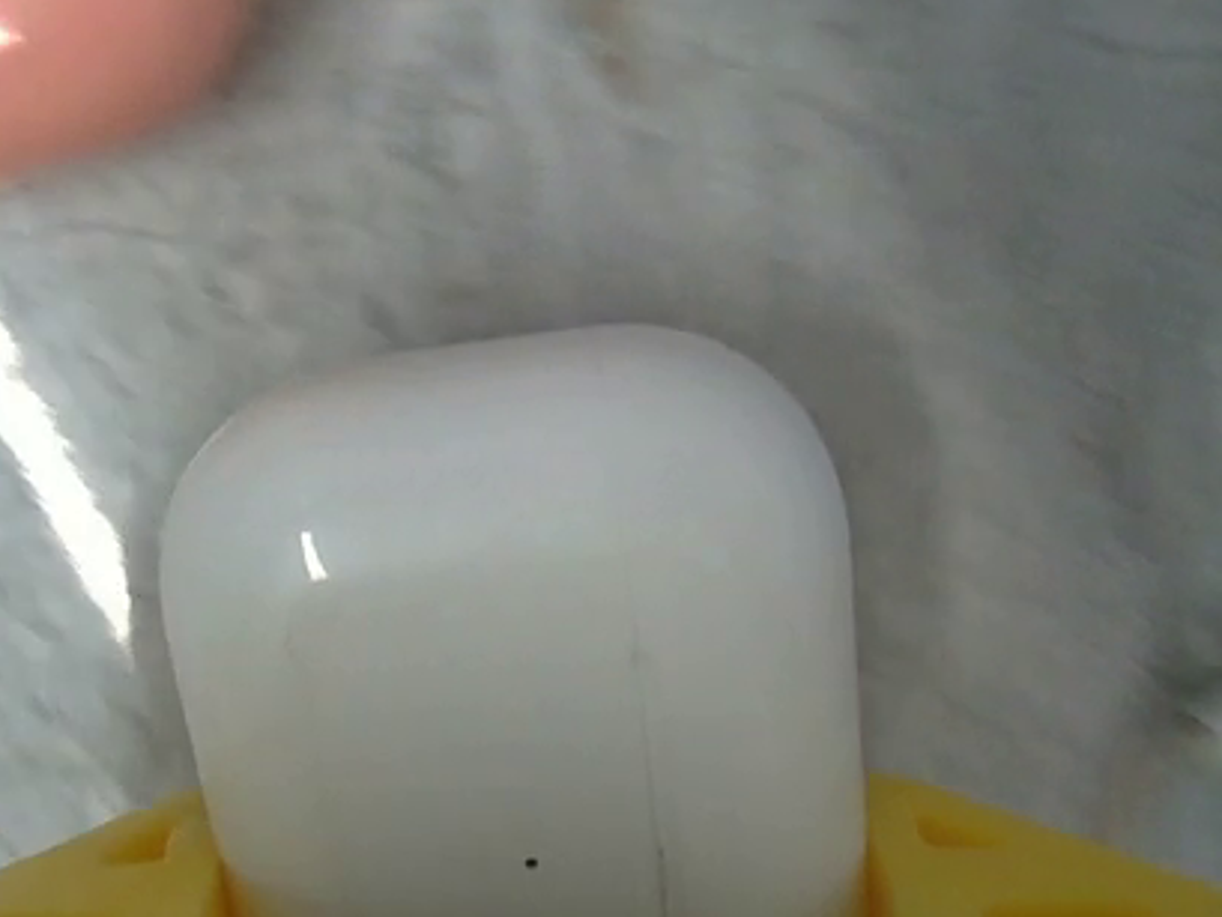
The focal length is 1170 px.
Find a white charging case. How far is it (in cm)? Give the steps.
Position in the image: (512, 598)
Edges: (195, 751), (854, 713)
Span in pixels = sqrt((854 - 195)^2 + (751 - 713)^2) = 660 px
Physical span ≈ 4.3 cm
Distance = focal length * physical span / span in pixels = 1170 * 4.3 / 660 = 7.6 cm
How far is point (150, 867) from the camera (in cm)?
7.7
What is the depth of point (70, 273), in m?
0.094
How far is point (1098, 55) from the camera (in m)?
0.096
